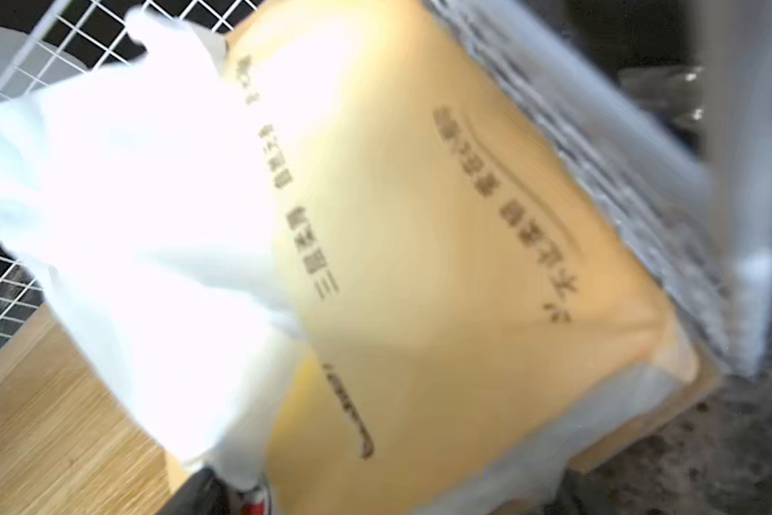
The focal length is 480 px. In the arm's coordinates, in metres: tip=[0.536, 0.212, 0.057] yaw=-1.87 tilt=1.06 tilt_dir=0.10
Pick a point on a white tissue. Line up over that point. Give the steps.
White tissue: at (145, 216)
Going straight down, the gripper lands at: (382, 487)
Gap right in the picture ≈ -0.032 m
Gap up in the picture ≈ 0.047 m
Picture right, in the arm's axes = (cos(yaw), sin(yaw)) = (cos(-1.87), sin(-1.87)) = (-0.295, -0.956)
Picture up, in the arm's axes = (-sin(yaw), cos(yaw)) = (0.956, -0.295)
Move = gap right × picture right + gap up × picture up = -0.032 × (-0.295, -0.956) + 0.047 × (0.956, -0.295) = (0.054, 0.017) m
Goal = tip + move = (0.536, 0.212) + (0.054, 0.017) = (0.590, 0.229) m
Distance to move = √(0.054² + 0.017²) = 0.057 m
Lined up before the move (within 0.02 m)? 0.057 ≥ 0.02, so no
